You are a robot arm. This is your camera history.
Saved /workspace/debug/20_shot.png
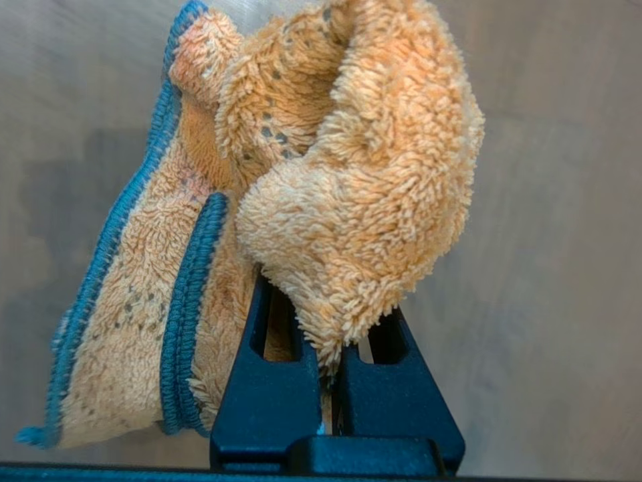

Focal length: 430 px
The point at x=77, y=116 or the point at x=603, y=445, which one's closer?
Should be the point at x=77, y=116.
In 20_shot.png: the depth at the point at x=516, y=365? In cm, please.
Maybe 21.5cm.
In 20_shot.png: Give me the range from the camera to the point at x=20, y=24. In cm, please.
Roughly 11.3cm.
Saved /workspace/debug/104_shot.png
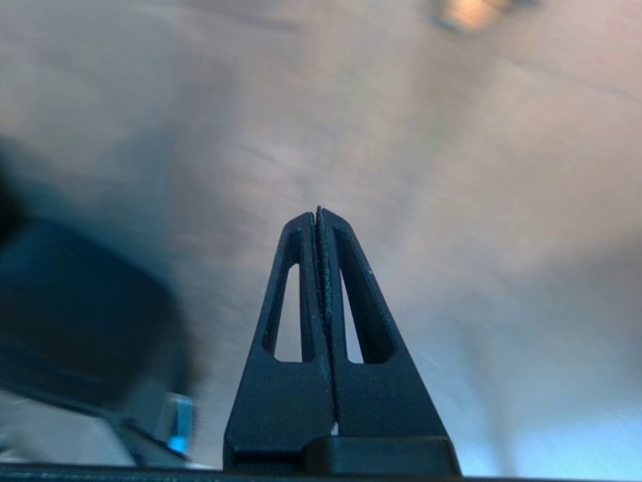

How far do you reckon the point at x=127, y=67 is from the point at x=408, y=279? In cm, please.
Close to 37.0cm.
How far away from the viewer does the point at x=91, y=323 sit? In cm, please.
37.2cm.
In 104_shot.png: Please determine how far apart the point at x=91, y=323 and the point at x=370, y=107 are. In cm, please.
The distance is about 31.3cm.
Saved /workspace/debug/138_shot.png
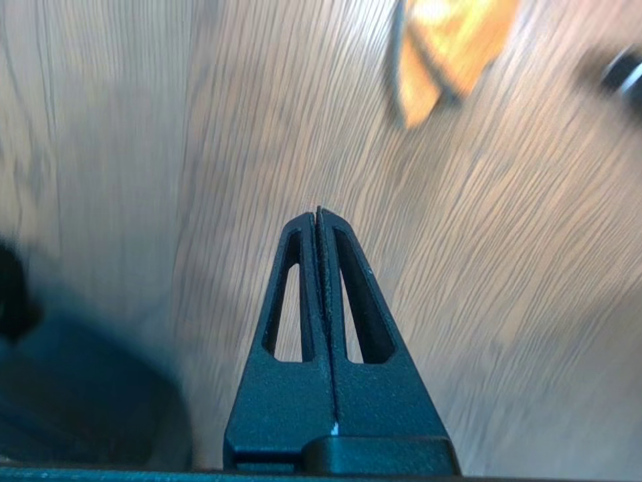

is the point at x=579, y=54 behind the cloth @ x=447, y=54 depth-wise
yep
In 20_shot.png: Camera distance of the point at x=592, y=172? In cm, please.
Around 19.1cm.
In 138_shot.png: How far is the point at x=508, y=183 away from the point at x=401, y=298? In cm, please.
Looks like 16.4cm.
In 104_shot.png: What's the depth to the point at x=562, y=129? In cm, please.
Its depth is about 38.7cm.
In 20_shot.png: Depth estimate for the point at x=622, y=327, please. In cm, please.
Looks like 23.1cm.
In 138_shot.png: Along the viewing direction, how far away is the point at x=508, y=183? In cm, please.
That's 43.8cm.
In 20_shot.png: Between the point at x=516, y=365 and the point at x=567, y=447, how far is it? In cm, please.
They're about 7.7cm apart.
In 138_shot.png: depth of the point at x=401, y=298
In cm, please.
Its depth is about 49.9cm.
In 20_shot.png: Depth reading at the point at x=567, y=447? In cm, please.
Maybe 25.0cm.
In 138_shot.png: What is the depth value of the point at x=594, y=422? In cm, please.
Roughly 60.2cm.
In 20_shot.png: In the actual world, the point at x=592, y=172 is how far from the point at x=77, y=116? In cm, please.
Straight line: 19.9cm.
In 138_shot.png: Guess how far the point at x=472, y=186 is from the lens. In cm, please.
43.9cm from the camera.
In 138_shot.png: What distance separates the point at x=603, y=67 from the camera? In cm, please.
Depth: 39.3cm.
